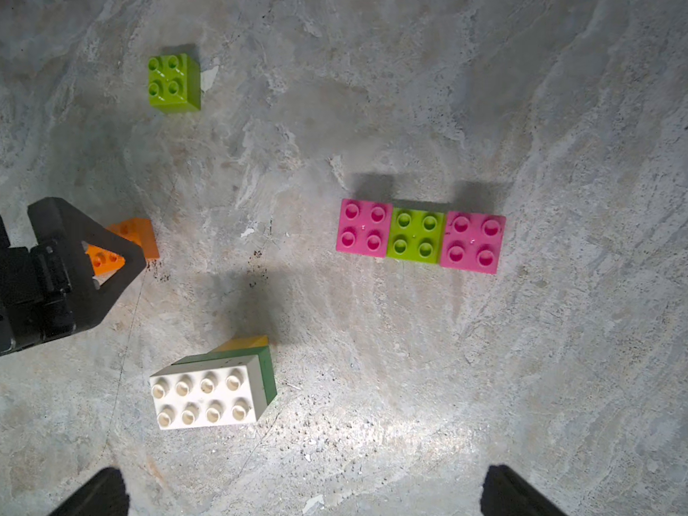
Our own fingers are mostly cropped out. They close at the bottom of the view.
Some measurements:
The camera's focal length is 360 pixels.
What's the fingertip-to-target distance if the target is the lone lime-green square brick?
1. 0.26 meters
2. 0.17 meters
1.
